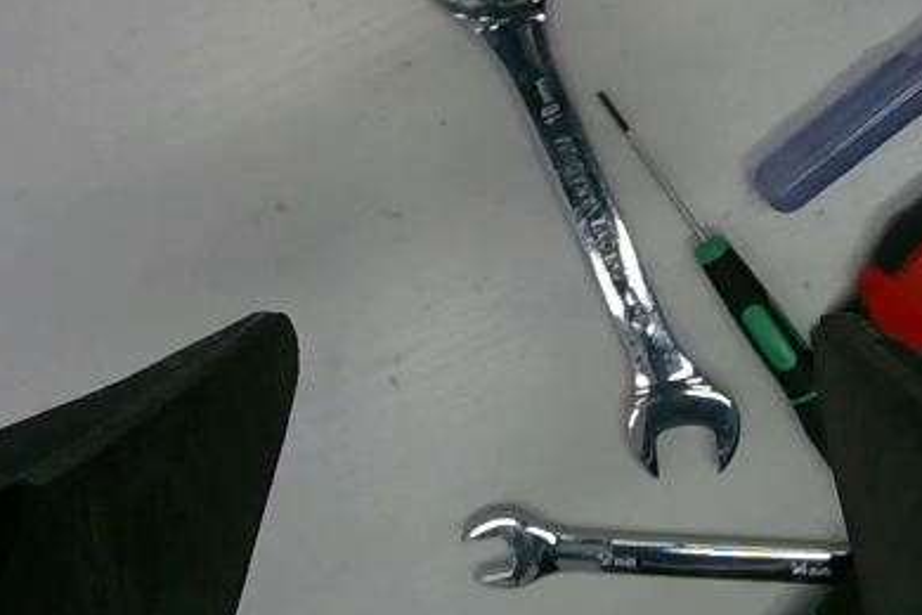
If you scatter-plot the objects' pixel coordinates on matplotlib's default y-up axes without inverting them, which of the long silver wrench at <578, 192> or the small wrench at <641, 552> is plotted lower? the long silver wrench
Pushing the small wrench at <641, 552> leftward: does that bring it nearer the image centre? yes
